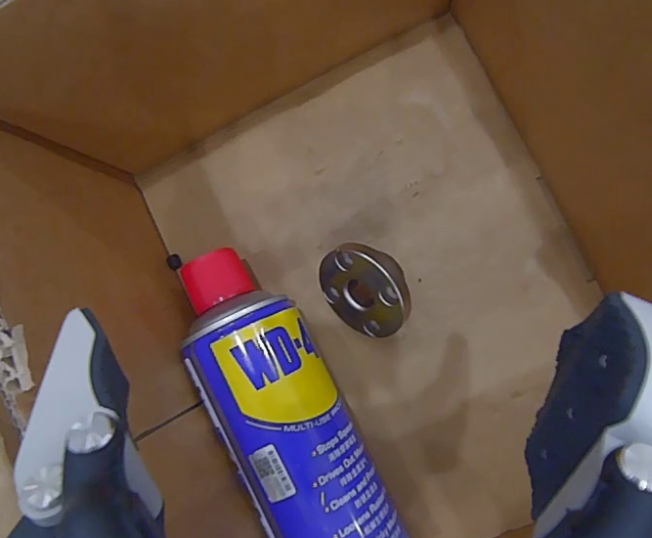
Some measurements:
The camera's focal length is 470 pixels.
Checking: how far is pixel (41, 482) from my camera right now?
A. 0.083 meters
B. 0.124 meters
A. 0.083 meters

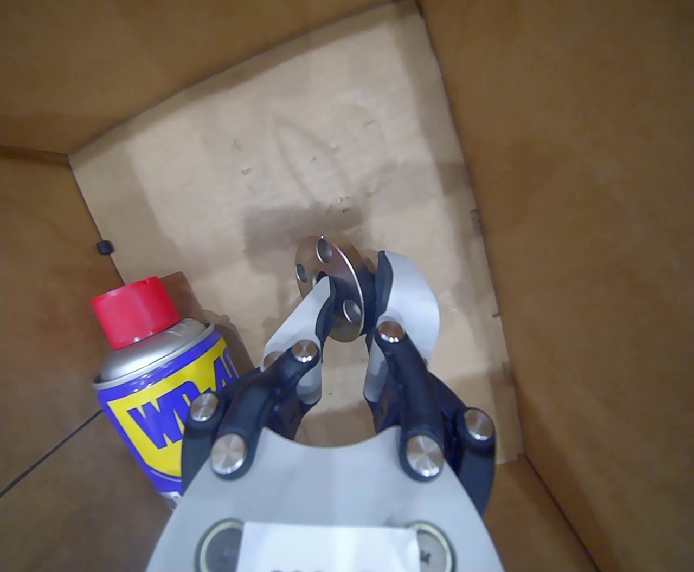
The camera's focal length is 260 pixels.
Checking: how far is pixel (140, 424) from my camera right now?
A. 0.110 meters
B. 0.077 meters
A. 0.110 meters

